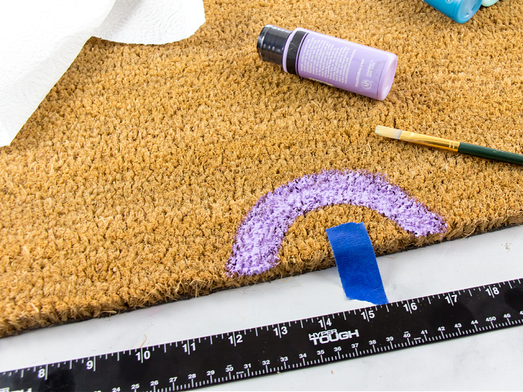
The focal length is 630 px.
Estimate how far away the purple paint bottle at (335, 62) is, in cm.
41.3
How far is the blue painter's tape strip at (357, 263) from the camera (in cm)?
37.9
